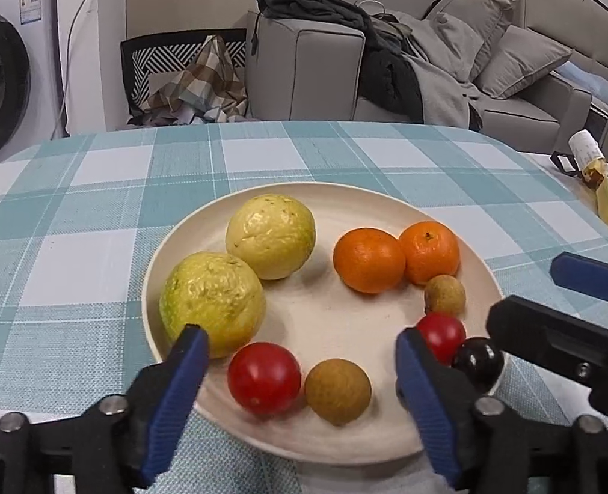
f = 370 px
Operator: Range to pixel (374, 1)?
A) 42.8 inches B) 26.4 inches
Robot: A
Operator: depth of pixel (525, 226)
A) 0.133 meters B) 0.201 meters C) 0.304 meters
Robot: C
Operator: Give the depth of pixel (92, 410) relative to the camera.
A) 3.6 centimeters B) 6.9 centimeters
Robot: B
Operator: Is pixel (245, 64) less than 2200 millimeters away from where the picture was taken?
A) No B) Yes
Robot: B
